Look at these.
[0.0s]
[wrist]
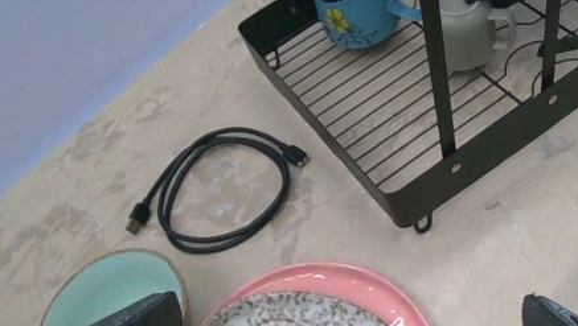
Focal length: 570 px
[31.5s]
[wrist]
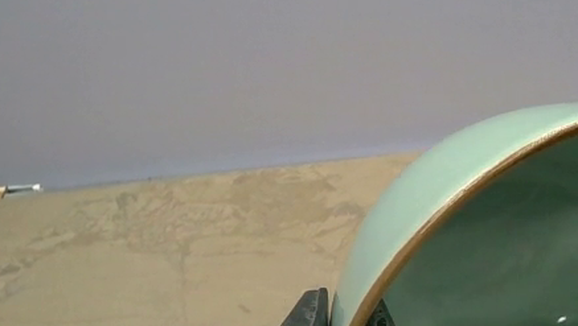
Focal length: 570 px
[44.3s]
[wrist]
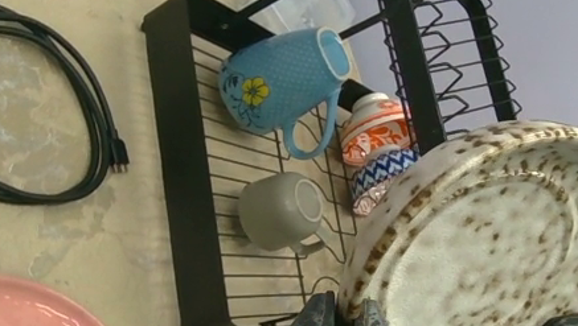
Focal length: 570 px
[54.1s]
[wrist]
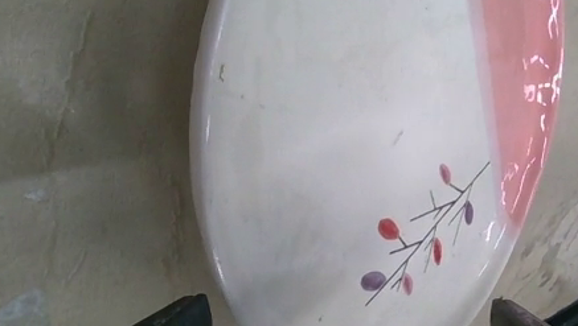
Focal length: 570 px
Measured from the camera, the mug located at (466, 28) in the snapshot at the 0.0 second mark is 19 inches away.
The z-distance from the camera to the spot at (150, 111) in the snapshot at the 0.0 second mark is 26 inches.
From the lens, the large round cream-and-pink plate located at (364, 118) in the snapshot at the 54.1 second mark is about 8 inches away.
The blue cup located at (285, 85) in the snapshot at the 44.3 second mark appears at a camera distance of 20 inches.
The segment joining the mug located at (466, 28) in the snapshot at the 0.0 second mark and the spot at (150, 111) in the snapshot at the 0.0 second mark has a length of 14 inches.
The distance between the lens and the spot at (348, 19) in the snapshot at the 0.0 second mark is 22 inches.
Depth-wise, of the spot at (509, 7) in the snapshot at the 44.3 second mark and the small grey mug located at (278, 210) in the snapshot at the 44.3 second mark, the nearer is the small grey mug located at (278, 210) in the snapshot at the 44.3 second mark.
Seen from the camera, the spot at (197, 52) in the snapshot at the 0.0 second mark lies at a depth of 28 inches.
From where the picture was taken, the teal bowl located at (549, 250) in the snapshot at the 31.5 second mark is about 7 inches away.
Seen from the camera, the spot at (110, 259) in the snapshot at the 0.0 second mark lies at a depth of 19 inches.
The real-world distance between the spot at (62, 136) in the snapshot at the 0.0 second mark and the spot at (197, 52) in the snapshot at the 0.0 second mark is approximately 7 inches.
